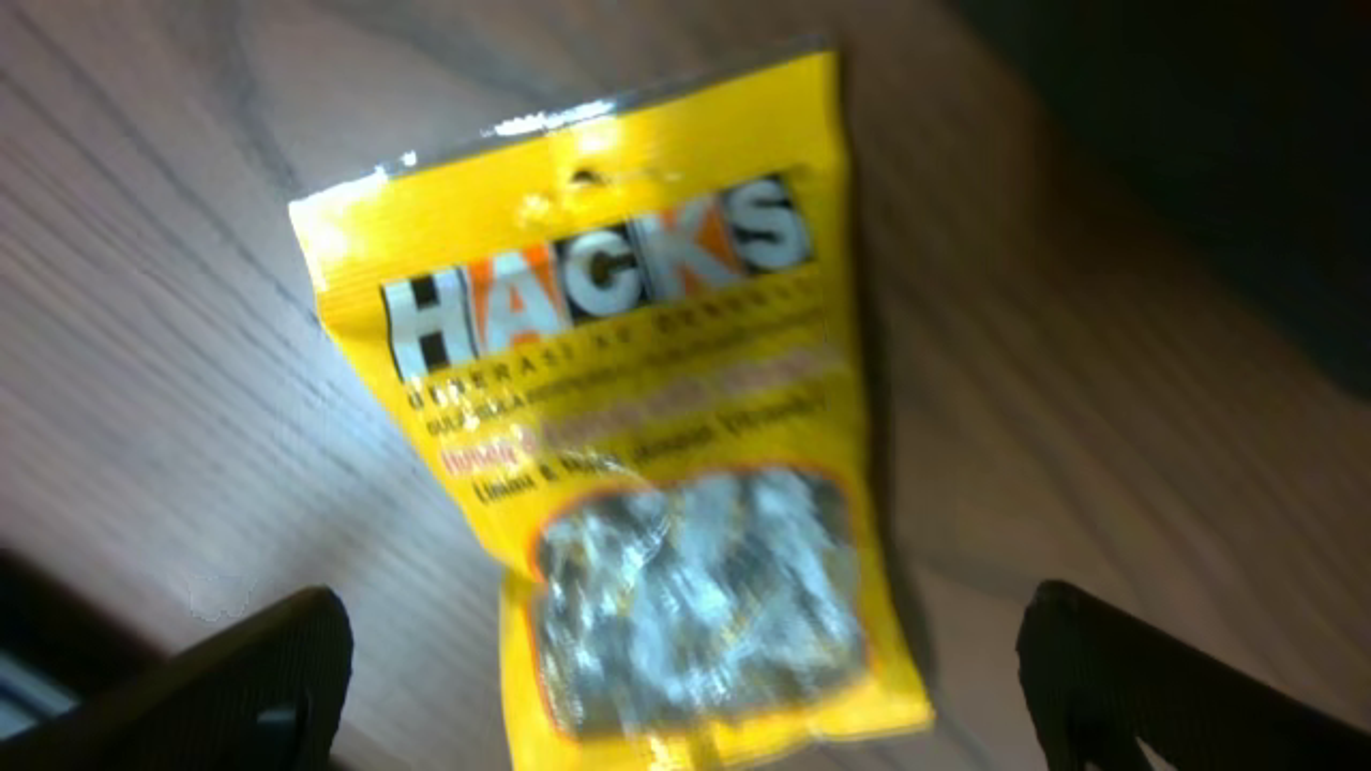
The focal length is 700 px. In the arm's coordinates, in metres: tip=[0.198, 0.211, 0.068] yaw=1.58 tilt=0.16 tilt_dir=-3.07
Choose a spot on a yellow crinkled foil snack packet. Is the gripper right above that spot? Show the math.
Yellow crinkled foil snack packet: at (583, 281)
Going straight down, the gripper lands at: (682, 489)
Offset right in the image ≈ -0.020 m
Offset up in the image ≈ 0.041 m
Image right, in the arm's axes = (cos(yaw), sin(yaw)) = (cos(1.58), sin(1.58)) = (-0.009, 1.000)
Image up, in the arm's axes = (-sin(yaw), cos(yaw)) = (-1.000, -0.009)
Move = offset right * image right + offset up * image up = -0.020 * (-0.009, 1.000) + 0.041 * (-1.000, -0.009) = (-0.041, -0.020) m
Target = tip + move = (0.198, 0.211) + (-0.041, -0.020) = (0.157, 0.191) m
Distance to move = sqrt((-0.041)^2 + (-0.020)^2) = 0.046 m
Lined up (within 0.02 m)? 0.046 >= 0.02, so no
